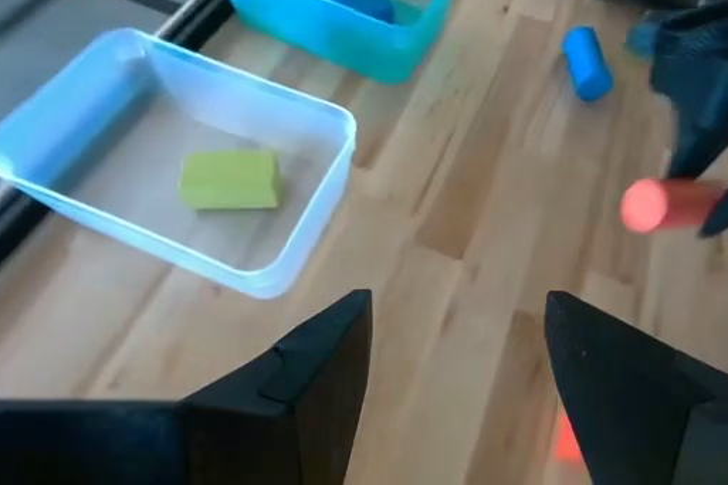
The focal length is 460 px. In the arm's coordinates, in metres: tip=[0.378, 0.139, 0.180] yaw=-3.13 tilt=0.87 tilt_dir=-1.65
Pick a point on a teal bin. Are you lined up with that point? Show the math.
Teal bin: at (281, 4)
Where the gripper would land, going straight down: (410, 424)
Error right in the image ~ -0.112 m
Error up in the image ~ 0.310 m
Image right, in the arm's axes = (cos(yaw), sin(yaw)) = (cos(-3.13), sin(-3.13)) = (-1.000, -0.012)
Image up, in the arm's axes = (-sin(yaw), cos(yaw)) = (0.012, -1.000)
Move = error right * image right + error up * image up = -0.112 * (-1.000, -0.012) + 0.310 * (0.012, -1.000) = (0.116, -0.309) m
New position = tip + move = (0.378, 0.139) + (0.116, -0.309) = (0.494, -0.170) m
Distance to move = sqrt(0.116**2 + (-0.309)**2) = 0.330 m
Lined up (within 0.02 m)? 0.330 >= 0.02, so no
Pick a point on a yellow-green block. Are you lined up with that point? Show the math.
Yellow-green block: at (230, 177)
Where the gripper would land, going straight down: (410, 424)
Error right in the image ~ -0.125 m
Error up in the image ~ 0.149 m
Image right, in the arm's axes = (cos(yaw), sin(yaw)) = (cos(-3.13), sin(-3.13)) = (-1.000, -0.012)
Image up, in the arm's axes = (-sin(yaw), cos(yaw)) = (0.012, -1.000)
Move = error right * image right + error up * image up = -0.125 * (-1.000, -0.012) + 0.149 * (0.012, -1.000) = (0.127, -0.147) m
New position = tip + move = (0.378, 0.139) + (0.127, -0.147) = (0.505, -0.008) m
Distance to move = sqrt(0.127**2 + (-0.147)**2) = 0.194 m
Lined up (within 0.02 m)? 0.194 >= 0.02, so no
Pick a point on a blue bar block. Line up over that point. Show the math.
Blue bar block: at (589, 73)
Where the gripper would land, going straight down: (410, 424)
Error right in the image ~ 0.153 m
Error up in the image ~ 0.286 m
Image right, in the arm's axes = (cos(yaw), sin(yaw)) = (cos(-3.13), sin(-3.13)) = (-1.000, -0.012)
Image up, in the arm's axes = (-sin(yaw), cos(yaw)) = (0.012, -1.000)
Move = error right * image right + error up * image up = 0.153 * (-1.000, -0.012) + 0.286 * (0.012, -1.000) = (-0.150, -0.288) m
New position = tip + move = (0.378, 0.139) + (-0.150, -0.288) = (0.228, -0.149) m
Distance to move = sqrt((-0.150)**2 + (-0.288)**2) = 0.325 m
Already lined up (within 0.02 m)? 0.325 >= 0.02, so no
